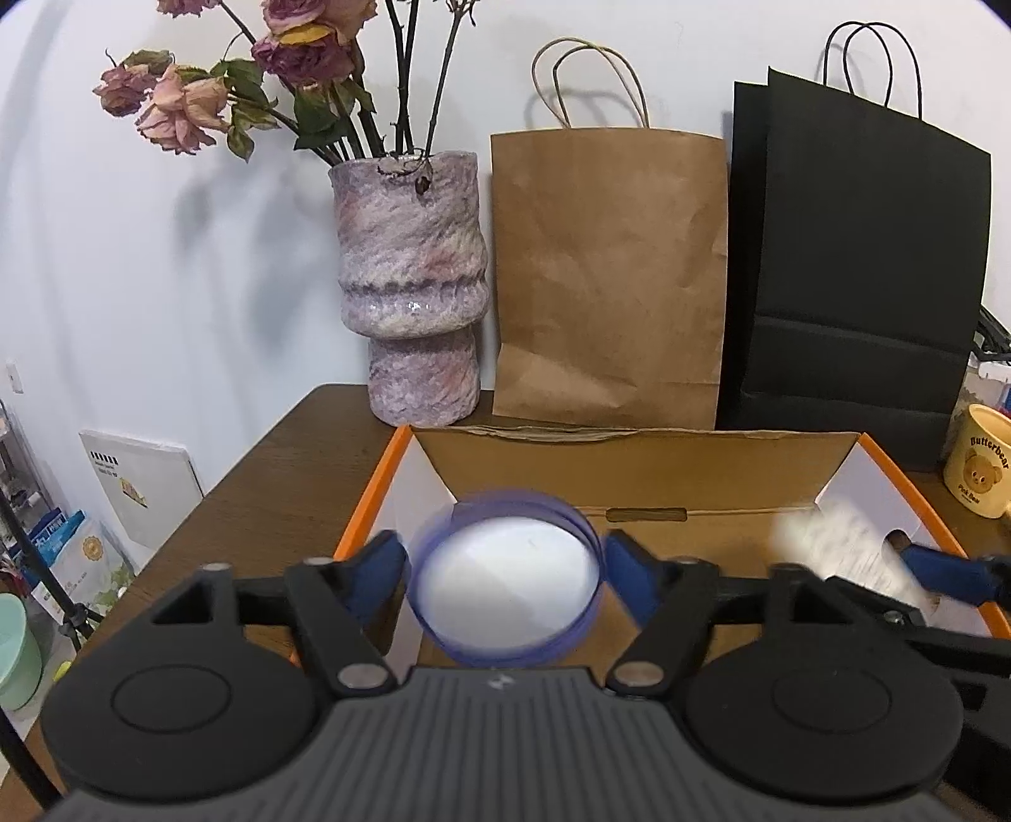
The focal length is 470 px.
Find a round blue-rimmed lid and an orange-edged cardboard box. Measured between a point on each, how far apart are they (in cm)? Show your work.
Round blue-rimmed lid: pixel (507, 506), depth ≈ 15.4 cm
Orange-edged cardboard box: pixel (707, 495), depth ≈ 30.2 cm
Offset across the image ≈ 14.1 cm
Depth offset = 30.2 - 15.4 = 14.8 cm
Total distance = √(offset across the image² + depth offset²) = √(14.1² + 14.8²) = 20.4 cm
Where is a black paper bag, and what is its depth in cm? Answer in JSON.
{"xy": [861, 209], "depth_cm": 25.5}
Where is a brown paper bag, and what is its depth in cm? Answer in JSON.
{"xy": [608, 220], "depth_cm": 34.9}
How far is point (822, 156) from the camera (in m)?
0.25
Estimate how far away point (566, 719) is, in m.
0.05
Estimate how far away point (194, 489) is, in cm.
70.5
